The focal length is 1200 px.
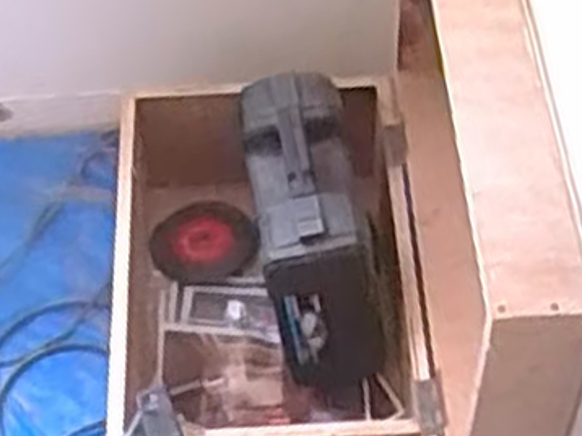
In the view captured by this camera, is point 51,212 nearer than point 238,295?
No

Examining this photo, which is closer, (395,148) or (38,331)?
(395,148)

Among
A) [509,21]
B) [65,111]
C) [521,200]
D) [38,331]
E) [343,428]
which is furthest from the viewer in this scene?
[65,111]

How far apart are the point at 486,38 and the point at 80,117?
98.8 centimetres

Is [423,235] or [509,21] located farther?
[423,235]

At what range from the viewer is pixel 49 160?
1.96 metres

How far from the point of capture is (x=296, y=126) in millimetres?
1513

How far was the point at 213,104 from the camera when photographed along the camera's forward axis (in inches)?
67.82

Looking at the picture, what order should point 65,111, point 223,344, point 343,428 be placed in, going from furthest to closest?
point 65,111 > point 223,344 > point 343,428

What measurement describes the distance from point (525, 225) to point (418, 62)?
608 millimetres

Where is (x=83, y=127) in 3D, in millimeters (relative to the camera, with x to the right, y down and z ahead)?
(-345, -150, 2012)

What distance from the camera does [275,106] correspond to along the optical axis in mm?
1531

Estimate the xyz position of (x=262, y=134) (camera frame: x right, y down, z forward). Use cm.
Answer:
(-3.6, -10.7, 153.2)

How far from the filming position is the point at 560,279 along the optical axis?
1019mm

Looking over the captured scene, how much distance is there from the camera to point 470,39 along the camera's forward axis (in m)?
1.19

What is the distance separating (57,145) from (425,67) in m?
0.67

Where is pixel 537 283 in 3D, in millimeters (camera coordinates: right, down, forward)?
(209, 56, 1016)

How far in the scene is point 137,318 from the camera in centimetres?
172.7

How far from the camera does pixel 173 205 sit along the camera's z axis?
182.7 centimetres

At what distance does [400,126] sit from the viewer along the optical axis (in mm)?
1636

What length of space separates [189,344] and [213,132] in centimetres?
33.2

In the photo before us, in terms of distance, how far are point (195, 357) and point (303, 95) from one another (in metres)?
0.38

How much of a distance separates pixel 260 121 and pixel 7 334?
58.1 cm
